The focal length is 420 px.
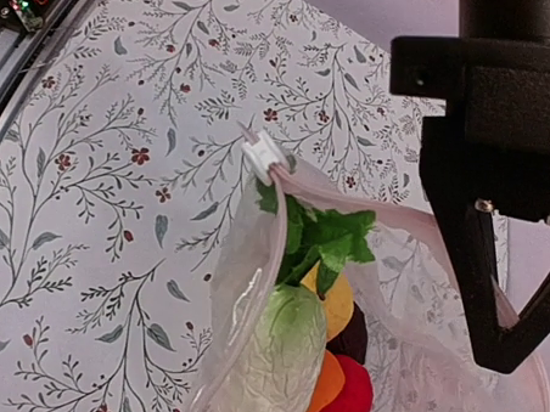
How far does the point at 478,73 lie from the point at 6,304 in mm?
369

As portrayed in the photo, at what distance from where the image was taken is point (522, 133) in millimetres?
70

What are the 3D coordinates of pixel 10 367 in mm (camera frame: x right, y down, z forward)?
(-225, 134, 283)

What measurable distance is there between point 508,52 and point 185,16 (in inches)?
18.94

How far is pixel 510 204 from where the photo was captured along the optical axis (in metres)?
0.098

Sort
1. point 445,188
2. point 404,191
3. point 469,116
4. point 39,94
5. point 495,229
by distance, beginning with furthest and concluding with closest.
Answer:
point 495,229
point 404,191
point 39,94
point 445,188
point 469,116

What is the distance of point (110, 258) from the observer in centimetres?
35.3

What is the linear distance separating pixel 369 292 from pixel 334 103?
24.6 cm

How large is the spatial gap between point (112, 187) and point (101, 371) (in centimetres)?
16.9

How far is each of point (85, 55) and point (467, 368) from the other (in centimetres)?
62.4

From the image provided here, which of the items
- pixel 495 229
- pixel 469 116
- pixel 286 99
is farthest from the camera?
pixel 495 229

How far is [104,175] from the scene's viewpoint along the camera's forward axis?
372 millimetres

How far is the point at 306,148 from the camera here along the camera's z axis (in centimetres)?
48.9

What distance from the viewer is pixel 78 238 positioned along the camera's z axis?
0.344 meters

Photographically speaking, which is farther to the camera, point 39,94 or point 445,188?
point 39,94

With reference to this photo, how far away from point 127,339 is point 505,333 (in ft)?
1.020

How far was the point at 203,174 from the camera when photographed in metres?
0.419

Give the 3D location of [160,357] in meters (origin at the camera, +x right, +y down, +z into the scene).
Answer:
(-0.103, 0.136, 0.345)

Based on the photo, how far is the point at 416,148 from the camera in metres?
0.583

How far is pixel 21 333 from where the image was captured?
0.973 feet

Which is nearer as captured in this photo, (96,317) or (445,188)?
(445,188)

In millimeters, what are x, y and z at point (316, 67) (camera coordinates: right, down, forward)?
(57, -189, 541)

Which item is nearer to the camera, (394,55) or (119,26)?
(394,55)
